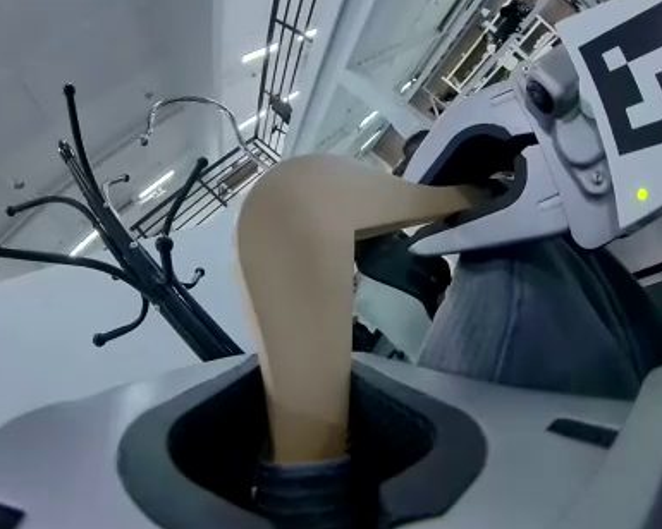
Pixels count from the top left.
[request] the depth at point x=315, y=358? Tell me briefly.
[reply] About 9.1 cm from the camera.
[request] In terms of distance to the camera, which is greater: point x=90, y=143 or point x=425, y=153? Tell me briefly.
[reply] Point x=90, y=143, it's more distant.
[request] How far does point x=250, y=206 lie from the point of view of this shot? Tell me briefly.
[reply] Its depth is about 9.2 cm.
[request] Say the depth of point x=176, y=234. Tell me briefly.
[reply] Its depth is about 242.9 cm.
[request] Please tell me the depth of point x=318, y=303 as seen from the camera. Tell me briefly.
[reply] 9.6 cm or so.
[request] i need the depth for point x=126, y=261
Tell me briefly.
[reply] Close to 34.4 cm.
